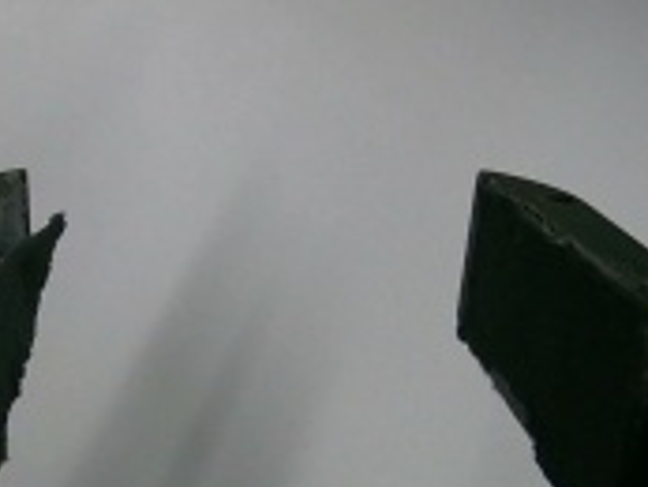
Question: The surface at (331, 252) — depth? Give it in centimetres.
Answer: 19.8 cm

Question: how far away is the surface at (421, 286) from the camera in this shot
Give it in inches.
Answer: 7.9 in

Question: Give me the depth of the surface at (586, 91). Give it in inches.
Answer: 9.8 in

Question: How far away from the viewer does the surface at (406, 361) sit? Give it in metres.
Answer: 0.191 m

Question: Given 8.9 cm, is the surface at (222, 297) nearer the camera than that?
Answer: No

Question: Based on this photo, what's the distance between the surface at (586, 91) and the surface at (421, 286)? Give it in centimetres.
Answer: 8.9 cm

